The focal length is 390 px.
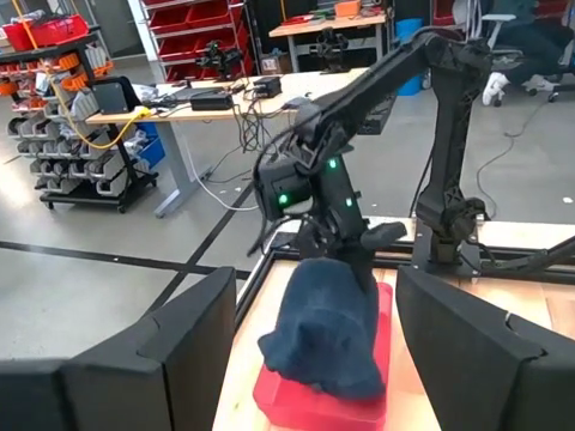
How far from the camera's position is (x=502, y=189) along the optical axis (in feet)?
8.247

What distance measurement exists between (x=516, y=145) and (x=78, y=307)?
325.2 cm

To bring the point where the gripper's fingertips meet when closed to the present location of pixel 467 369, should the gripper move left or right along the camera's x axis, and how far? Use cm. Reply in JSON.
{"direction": "right", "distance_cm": 2.5}

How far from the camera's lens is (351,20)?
4008mm

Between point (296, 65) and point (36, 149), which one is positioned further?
point (296, 65)

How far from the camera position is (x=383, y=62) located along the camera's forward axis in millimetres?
543

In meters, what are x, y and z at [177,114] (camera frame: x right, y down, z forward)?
(-0.662, -0.609, 2.332)

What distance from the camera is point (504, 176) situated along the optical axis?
103.48 inches

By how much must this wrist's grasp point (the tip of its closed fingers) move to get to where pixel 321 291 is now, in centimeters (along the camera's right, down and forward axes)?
(3.8, 8.6, 43.4)

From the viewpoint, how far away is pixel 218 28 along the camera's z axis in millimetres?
4768

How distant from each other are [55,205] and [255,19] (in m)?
3.130

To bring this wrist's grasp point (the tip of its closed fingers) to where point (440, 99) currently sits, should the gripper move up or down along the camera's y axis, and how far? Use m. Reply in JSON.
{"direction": "up", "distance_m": 0.204}

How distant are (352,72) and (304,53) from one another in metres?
2.241

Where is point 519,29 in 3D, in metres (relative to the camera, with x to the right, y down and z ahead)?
(2.092, -1.682, 3.505)

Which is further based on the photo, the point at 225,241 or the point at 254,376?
the point at 225,241

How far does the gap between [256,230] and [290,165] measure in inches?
82.50

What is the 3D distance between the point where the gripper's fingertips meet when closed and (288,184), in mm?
410

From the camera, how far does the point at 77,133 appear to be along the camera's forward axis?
8.904ft

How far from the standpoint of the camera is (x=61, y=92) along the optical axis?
2.637 m

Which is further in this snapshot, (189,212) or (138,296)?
(189,212)

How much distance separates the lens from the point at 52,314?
2.235 meters

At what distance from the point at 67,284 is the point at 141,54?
429.5cm

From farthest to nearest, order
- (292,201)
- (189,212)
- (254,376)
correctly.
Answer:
(189,212)
(254,376)
(292,201)

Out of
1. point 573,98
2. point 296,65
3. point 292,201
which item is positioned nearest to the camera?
point 292,201

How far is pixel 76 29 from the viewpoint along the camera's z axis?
2.548 m

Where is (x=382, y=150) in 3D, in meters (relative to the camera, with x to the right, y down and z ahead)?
(0.796, -0.546, 3.262)

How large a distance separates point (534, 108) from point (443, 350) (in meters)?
4.137
